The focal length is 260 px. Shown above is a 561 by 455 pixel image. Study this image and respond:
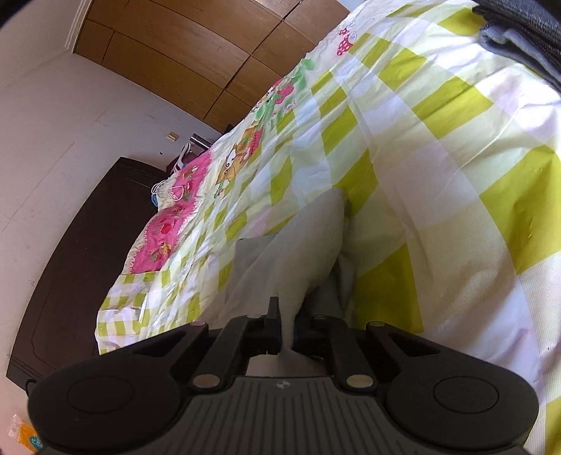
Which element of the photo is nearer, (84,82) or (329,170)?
(329,170)

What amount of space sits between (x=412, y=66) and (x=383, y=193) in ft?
0.540

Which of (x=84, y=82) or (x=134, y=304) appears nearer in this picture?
(x=134, y=304)

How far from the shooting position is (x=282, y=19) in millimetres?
1500

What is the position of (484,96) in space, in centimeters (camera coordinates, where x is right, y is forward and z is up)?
(14.5, 12.3, 10.5)

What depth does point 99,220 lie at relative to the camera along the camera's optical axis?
1.204 m

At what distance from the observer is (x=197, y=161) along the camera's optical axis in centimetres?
136.3

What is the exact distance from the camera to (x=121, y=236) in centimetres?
122.8

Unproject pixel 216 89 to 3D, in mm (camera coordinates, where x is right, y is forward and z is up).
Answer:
(-597, 2030, 1389)

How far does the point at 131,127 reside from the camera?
1.726 m

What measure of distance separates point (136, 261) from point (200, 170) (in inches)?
22.92

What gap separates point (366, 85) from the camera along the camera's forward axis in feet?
0.899

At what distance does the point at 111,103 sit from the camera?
1.674 meters

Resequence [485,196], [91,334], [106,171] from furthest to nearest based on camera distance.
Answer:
1. [106,171]
2. [91,334]
3. [485,196]

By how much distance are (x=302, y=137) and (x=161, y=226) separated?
916 mm

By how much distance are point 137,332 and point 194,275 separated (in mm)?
501

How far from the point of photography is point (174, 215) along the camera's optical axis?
1121 mm

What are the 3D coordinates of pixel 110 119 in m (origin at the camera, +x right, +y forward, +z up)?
(-1.385, 1.609, 0.995)

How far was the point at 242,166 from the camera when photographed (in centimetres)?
62.6

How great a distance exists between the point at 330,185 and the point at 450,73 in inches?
6.46

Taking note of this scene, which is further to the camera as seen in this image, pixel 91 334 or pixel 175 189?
pixel 175 189

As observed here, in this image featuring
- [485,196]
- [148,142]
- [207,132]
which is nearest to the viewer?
[485,196]

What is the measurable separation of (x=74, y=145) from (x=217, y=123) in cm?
138.9
